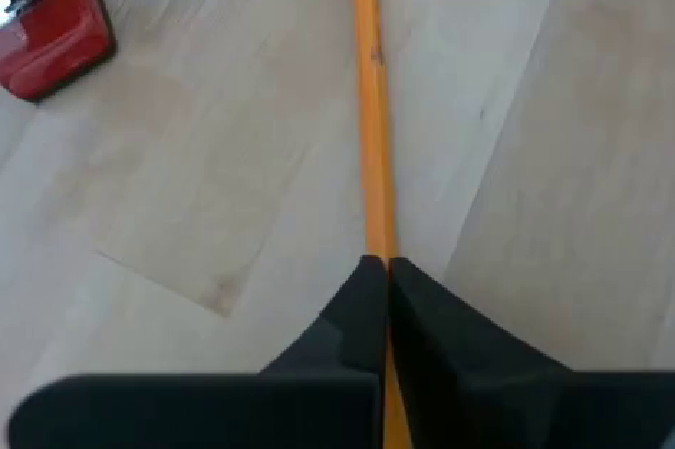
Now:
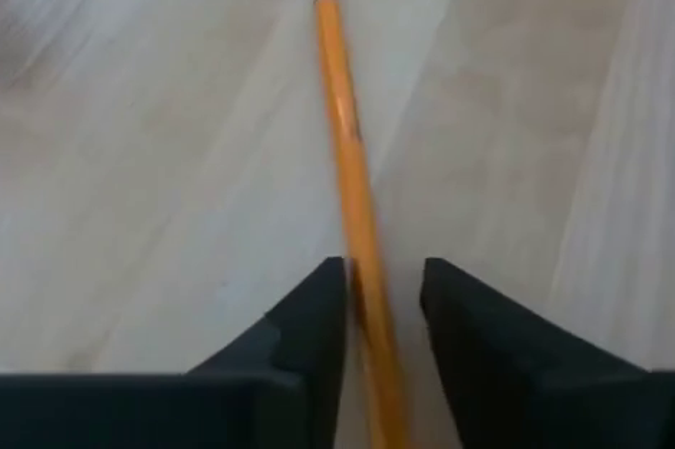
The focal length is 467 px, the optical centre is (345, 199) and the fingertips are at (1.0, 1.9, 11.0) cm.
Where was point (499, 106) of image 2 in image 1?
[635, 37]
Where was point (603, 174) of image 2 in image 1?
out of view
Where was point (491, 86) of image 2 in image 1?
[627, 16]
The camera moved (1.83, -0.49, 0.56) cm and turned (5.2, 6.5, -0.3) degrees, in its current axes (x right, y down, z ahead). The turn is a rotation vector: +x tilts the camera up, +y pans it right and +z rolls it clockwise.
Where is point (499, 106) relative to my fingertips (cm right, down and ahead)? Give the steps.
In image 1: (635, 37)
Lens distortion: small
With the camera's turn undone = (635, 37) rotated by (-5.2, -6.5, 0.3) degrees = (561, 92)
Shift in x = 561 − 499 = 62 px
Pixels from centre = 561 − 345 = 216 px
Depth = (focal length × move right − pixels from centre × move ahead) ÷ shift = (467 × 1.83 − 216 × 0.56) ÷ 62 = (854.61 − 120.96) ÷ 62 = 733.65 ÷ 62 = 11.8 cm
Right of the camera = (x − centre x) × depth ÷ focal length = (499 − 345) × 11.8 ÷ 467 = 3.9 cm
Down from the camera = (y − centre y) × depth ÷ focal length = (106 − 199) × 11.8 ÷ 467 = -2.3 cm
From the fingertips = (right, down, depth) − fingertips = (3.9, -2.3, 11.8) − (1.0, 1.9, 11.0) = (2.9, -4.2, 0.8) cm
If I closed now, would that point be between the fingertips? no
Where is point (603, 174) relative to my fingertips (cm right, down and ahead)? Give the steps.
In image 1: out of view, so can't triangulate
Depth by eye ≈ 10.6 cm
Right of the camera = (x − centre x) × depth ÷ focal length = (603 − 345) × 10.6 ÷ 467 = 5.9 cm
Down from the camera = (y − centre y) × depth ÷ focal length = (174 − 199) × 10.6 ÷ 467 = -0.6 cm
From the fingertips = (right, down, depth) − fingertips = (5.9, -0.6, 10.6) − (1.0, 1.9, 11.0) = (4.9, -2.5, -0.4) cm
If I closed now, would that point be between the fingertips? no
